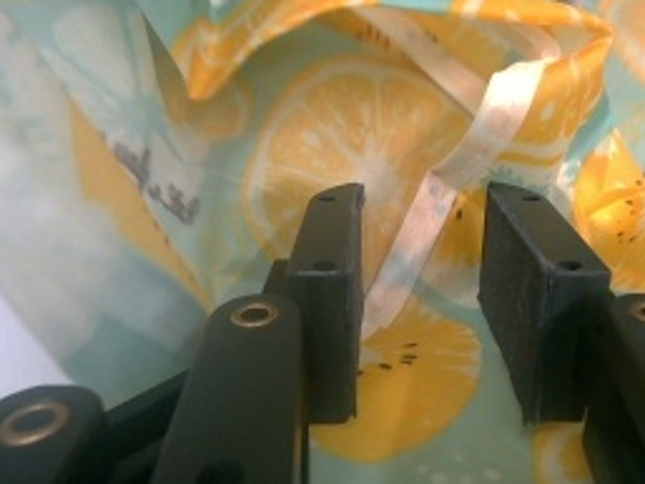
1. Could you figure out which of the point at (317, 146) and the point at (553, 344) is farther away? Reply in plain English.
The point at (317, 146) is deeper.
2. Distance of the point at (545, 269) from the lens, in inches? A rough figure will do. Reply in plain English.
Around 3 inches.
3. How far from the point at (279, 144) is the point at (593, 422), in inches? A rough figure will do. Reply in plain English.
They're about 3 inches apart.
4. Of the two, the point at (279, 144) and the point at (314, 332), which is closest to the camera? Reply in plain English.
The point at (314, 332).
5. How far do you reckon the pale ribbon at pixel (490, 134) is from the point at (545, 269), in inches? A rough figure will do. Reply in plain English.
I'd say 1 inch.
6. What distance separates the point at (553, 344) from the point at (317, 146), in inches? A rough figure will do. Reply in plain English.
Roughly 2 inches in a straight line.
